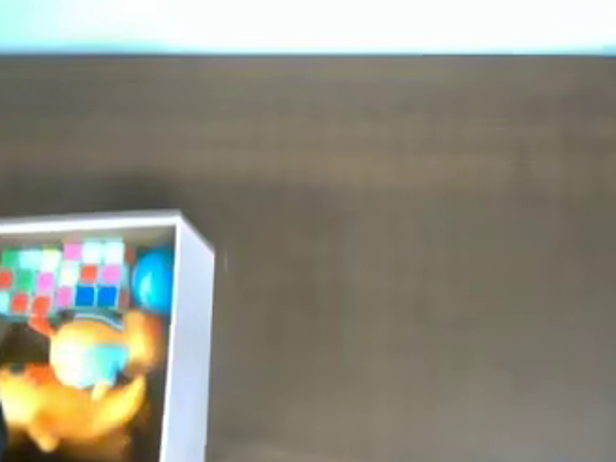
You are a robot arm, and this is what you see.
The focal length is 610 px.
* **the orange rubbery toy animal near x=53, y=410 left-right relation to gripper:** left
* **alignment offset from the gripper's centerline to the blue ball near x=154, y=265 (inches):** left 4.7, then down 8.0
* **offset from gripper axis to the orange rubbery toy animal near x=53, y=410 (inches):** left 7.4, then down 11.0
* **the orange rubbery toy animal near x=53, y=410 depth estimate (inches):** 18.1
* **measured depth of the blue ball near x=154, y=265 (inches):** 19.9
